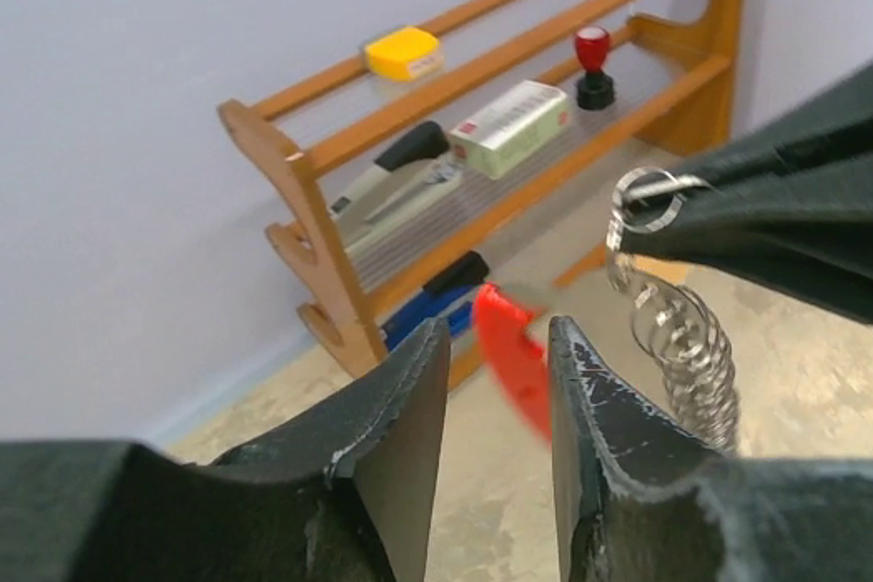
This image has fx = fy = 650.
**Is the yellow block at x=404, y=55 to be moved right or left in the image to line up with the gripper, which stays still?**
Right.

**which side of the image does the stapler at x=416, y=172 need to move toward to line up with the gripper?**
Right.

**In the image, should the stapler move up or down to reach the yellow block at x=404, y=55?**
Up.

